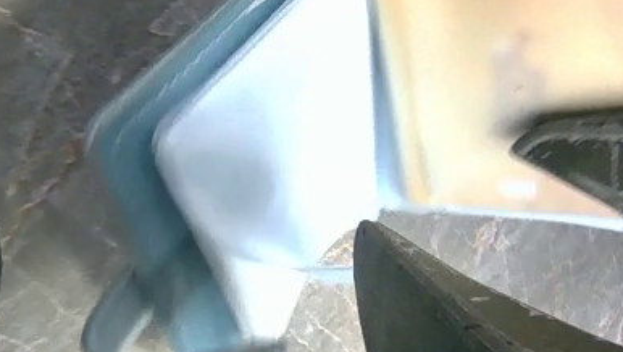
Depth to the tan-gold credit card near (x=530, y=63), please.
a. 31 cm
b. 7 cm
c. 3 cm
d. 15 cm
d
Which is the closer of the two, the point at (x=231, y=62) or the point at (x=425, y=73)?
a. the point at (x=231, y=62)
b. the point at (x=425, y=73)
a
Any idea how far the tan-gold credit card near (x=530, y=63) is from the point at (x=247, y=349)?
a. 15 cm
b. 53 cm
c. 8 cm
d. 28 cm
c
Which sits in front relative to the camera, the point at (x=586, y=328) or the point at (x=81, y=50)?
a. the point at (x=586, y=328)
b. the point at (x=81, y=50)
b
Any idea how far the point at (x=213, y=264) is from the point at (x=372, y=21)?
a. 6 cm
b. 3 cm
a
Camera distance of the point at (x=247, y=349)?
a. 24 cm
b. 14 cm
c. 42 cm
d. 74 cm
b
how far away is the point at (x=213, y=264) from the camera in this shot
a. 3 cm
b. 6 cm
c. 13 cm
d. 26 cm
c
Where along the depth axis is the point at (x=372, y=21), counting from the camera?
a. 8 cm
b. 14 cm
b
